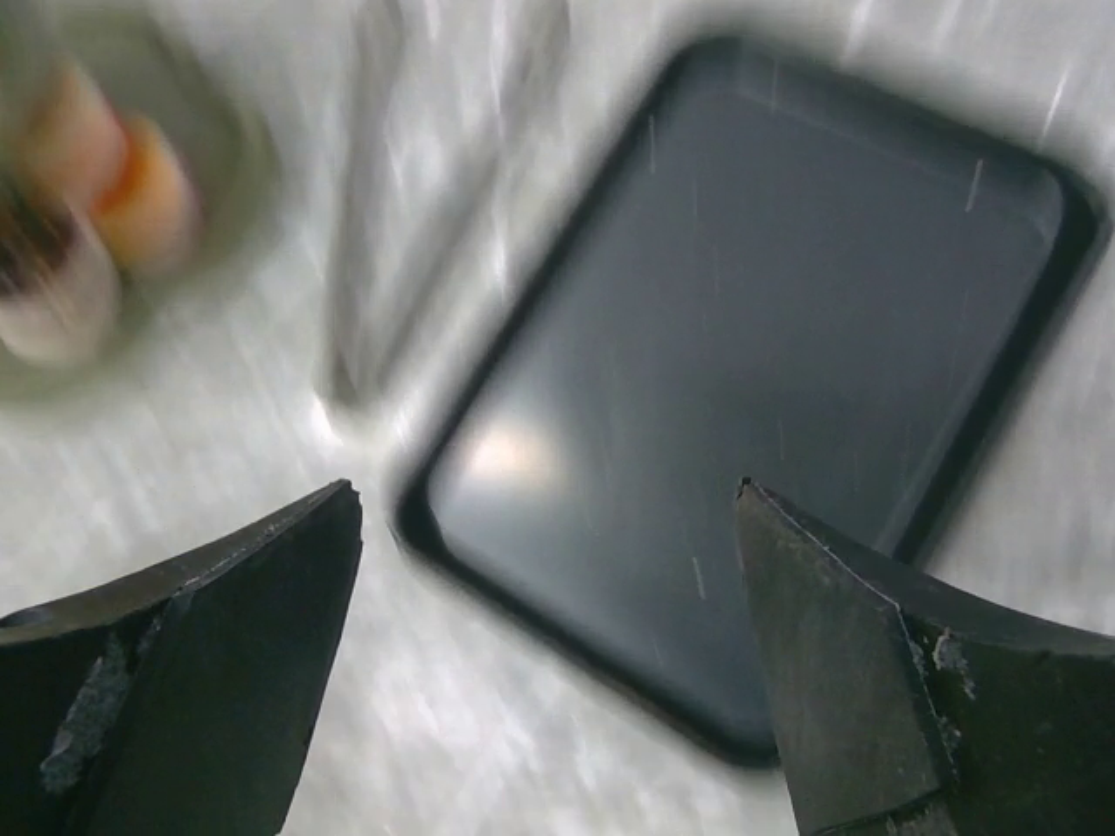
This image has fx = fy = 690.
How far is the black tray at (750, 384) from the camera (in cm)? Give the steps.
Actual span ≈ 34.1 cm
Edges: (577, 660), (921, 106)
Span in pixels = √((921 - 577)² + (660 - 106)²) = 652 px
Depth = focal length · actual span / span in pixels = 690 · 34.1 / 652 = 36.1 cm
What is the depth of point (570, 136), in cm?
39.5
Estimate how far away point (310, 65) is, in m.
0.430
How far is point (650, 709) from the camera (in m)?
0.333
